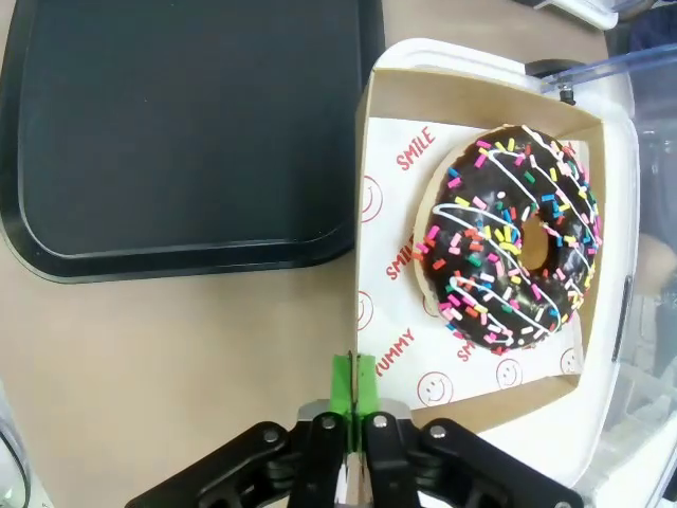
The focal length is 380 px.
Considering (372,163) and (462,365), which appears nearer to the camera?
(372,163)

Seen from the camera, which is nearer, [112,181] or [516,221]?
[516,221]

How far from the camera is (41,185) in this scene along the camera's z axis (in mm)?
194

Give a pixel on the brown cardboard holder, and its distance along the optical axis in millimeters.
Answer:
[476,101], 122 millimeters

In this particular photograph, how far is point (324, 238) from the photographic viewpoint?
248 millimetres

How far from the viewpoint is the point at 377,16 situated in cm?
22.8

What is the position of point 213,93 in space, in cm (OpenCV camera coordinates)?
(-8.0, -10.6, 21.6)

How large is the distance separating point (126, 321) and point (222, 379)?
7.7 cm

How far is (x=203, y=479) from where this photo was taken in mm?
75

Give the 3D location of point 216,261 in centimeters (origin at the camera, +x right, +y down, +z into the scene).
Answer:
(-7.6, 0.0, 22.8)

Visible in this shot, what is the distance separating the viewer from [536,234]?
0.429 feet

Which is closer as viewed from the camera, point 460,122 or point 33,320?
point 460,122

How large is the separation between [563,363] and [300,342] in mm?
168

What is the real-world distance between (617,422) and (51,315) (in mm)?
558

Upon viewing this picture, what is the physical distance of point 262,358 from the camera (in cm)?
25.2

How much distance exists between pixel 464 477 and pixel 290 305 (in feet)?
0.60

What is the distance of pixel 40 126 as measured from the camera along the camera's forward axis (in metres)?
0.19

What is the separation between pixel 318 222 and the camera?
247 mm
